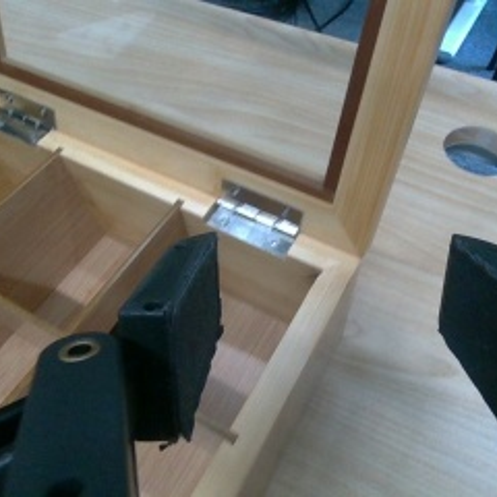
What's the distance from my viewpoint to the box located at (17, 214), in mm? Tell me briefly. Its depth is about 203mm.
Planning a pinch grasp on the metal hinge located at (247, 214): how wide is it, in mm? Tell me briefly. Something like 20mm.
The metal hinge located at (247, 214), length end to end, in mm? Tell me briefly. Maybe 37mm.
